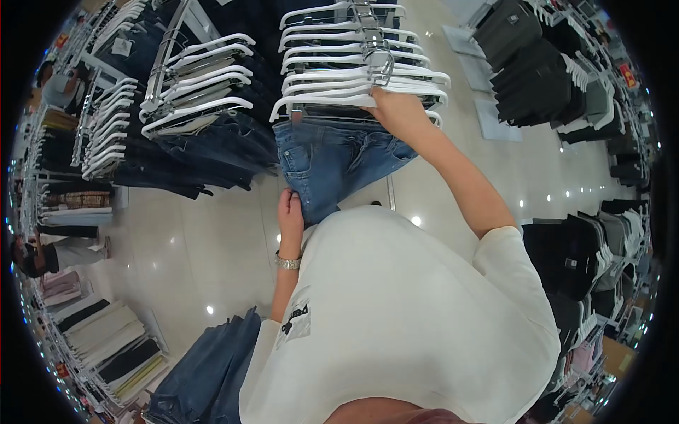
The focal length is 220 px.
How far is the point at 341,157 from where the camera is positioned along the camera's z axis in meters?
0.504

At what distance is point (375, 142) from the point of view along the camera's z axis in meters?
0.454

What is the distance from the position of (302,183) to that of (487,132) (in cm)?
189.9

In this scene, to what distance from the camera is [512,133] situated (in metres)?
1.559

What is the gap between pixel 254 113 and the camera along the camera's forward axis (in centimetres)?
53.5

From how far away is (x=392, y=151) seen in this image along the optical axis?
498mm

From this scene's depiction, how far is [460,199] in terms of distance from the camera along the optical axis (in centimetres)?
35.9

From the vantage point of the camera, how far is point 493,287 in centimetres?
21.0

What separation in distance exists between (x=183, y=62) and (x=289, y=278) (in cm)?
62.4

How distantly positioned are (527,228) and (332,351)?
171.1 centimetres

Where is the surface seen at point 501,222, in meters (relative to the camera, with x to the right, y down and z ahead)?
(0.300, 0.027, 0.317)

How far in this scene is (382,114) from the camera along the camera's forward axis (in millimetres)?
358

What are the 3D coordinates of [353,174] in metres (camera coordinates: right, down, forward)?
(0.039, -0.088, 0.564)

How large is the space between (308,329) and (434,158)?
0.336 metres

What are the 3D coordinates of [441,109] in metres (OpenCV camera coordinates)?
(0.881, -0.848, 1.554)

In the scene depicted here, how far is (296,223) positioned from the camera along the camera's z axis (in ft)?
1.513

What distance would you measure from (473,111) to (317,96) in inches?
71.93

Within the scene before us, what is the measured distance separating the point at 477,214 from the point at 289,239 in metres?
0.389
